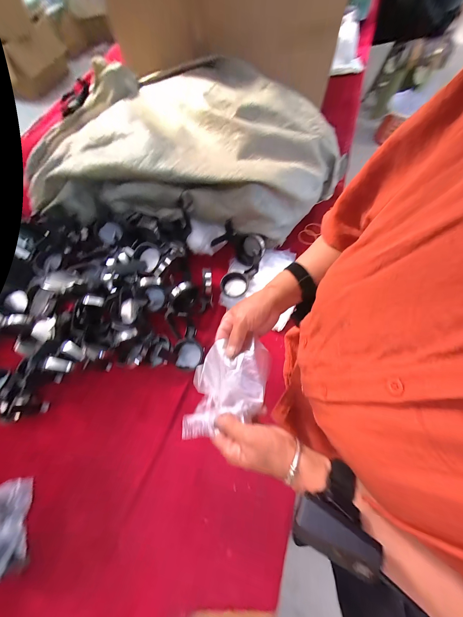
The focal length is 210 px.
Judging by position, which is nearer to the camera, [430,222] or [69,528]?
[430,222]

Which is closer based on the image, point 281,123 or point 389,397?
point 389,397

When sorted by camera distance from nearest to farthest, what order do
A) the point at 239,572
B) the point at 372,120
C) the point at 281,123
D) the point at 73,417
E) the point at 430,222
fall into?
the point at 430,222 → the point at 239,572 → the point at 73,417 → the point at 281,123 → the point at 372,120

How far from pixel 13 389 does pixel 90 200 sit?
48.6 cm

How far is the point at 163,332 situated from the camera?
48.7cm

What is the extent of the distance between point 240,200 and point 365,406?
18.55 inches

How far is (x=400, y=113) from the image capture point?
1320 millimetres

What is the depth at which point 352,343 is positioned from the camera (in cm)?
20.0

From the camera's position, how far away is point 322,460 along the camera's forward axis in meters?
0.25

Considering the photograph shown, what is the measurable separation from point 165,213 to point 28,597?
78.2 centimetres

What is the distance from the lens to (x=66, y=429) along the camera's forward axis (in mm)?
426

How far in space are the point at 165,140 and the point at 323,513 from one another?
2.383ft

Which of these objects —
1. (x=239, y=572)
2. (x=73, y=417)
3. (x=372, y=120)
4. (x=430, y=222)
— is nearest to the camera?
(x=430, y=222)

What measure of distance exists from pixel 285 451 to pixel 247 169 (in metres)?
0.54

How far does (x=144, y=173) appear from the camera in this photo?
481mm

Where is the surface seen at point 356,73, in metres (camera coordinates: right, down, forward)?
(0.463, -0.869, 0.778)

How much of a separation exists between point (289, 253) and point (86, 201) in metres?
0.56

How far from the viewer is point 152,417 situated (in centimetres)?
42.9

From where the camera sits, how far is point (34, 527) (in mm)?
375

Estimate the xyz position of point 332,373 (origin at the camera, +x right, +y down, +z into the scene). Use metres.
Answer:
(0.105, 0.068, 0.220)

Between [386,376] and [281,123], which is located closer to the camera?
[386,376]

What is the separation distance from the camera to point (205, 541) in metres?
0.36

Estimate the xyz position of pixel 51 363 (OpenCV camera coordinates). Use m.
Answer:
(-0.338, 0.104, 0.396)
